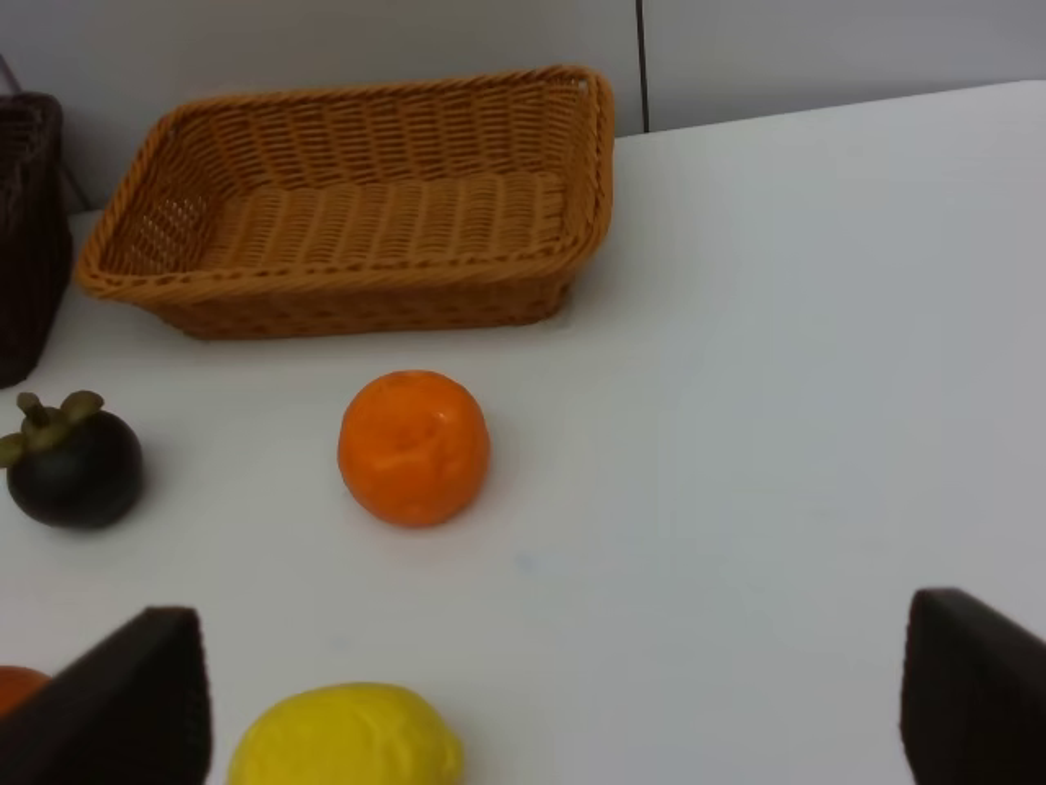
The straight-line distance between the lemon near (x=347, y=736) and the orange near (x=414, y=448) is 0.137 meters.
The physical width of the orange comes out to 0.069 meters.
Judging from the image, the light orange-tan basket is about 0.286 meters long.
